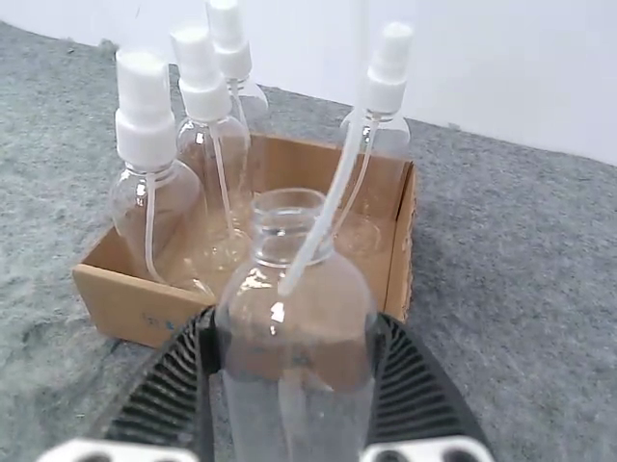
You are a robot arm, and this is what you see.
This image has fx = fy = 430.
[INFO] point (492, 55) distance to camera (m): 0.428
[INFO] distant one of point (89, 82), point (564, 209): point (89, 82)
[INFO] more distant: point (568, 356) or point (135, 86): point (568, 356)
